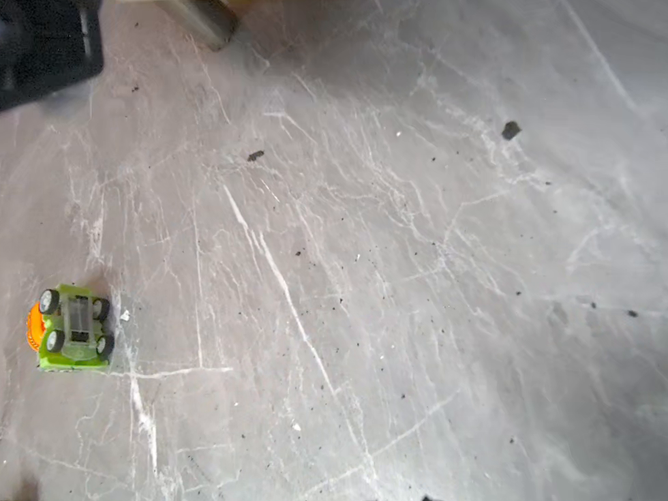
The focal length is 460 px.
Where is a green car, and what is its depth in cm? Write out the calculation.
Pixel: (76, 346)
Edges: (75, 286), (75, 369)
Size in pixels = 369 - 286 = 83 px
Real size ~ 4.4 cm
Depth = focal length * real size / size in pixels = 460 * 4.4 / 83 = 24.4 cm
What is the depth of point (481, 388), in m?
0.157
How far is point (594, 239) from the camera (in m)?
0.151
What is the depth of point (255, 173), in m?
0.233
